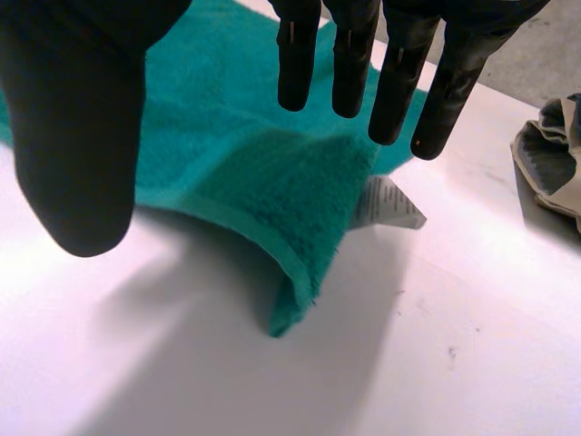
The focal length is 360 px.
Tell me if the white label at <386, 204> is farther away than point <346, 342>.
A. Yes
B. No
A. Yes

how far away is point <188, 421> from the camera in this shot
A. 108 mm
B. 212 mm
A. 108 mm

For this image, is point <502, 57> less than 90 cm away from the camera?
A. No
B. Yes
B. Yes

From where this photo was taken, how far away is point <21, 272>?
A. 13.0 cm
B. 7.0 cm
A. 13.0 cm

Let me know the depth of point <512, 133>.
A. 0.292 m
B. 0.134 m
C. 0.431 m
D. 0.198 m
C. 0.431 m

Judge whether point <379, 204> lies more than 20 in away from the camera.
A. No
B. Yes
A. No

